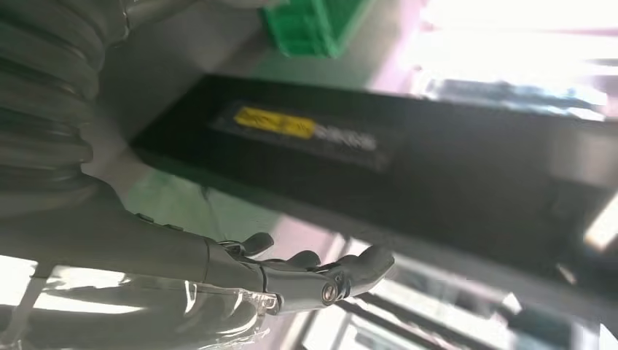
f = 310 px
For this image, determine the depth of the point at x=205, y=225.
About 53.3 cm.
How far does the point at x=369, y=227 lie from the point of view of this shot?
Around 19.3 cm.
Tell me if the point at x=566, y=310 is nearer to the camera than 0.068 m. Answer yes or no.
No.
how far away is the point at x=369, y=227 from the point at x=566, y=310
Roughly 10.2 cm.
